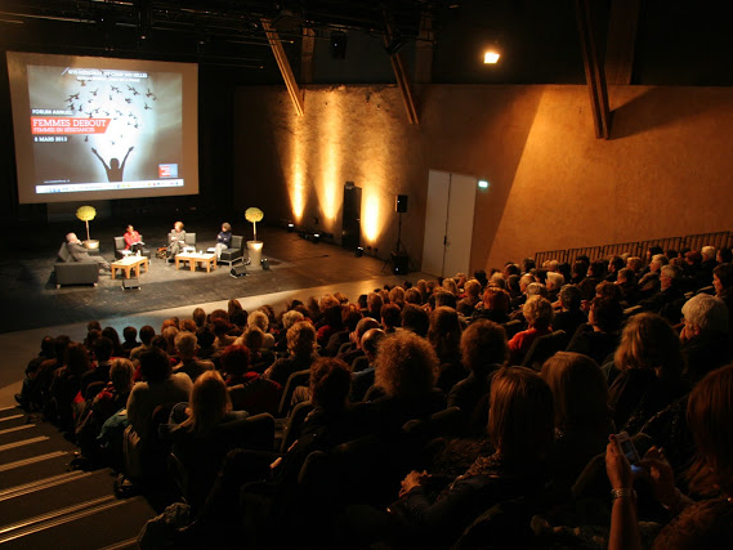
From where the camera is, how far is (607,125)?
927 centimetres

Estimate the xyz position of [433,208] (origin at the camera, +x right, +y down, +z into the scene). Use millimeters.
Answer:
(1473, -1478, 13019)

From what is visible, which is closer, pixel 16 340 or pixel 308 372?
pixel 308 372

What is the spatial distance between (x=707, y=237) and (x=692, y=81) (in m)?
2.24

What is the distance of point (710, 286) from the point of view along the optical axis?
5744mm

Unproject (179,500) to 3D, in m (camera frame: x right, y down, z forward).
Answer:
(-1.11, 1.34, 3.50)

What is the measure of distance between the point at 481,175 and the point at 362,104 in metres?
4.30

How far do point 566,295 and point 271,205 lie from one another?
14973 millimetres

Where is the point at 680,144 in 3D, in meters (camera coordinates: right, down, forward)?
(4.50, -1.86, 8.50)

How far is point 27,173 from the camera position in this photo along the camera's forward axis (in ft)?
42.0

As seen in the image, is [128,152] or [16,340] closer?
[16,340]

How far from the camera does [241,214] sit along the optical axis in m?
19.6

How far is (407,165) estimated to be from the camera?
44.4 feet

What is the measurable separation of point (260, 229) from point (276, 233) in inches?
29.9

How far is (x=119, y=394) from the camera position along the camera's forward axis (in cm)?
415

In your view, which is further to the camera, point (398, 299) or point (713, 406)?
point (398, 299)

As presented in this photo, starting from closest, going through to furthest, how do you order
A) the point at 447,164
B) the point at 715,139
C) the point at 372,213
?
the point at 715,139, the point at 447,164, the point at 372,213

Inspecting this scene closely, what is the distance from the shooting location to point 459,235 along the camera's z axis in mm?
12368

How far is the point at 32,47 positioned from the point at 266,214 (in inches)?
301

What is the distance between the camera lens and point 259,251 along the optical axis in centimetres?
1303

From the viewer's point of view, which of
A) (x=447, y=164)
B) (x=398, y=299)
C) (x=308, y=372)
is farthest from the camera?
(x=447, y=164)

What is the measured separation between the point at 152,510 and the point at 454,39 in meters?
11.2

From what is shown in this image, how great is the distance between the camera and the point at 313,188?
658 inches
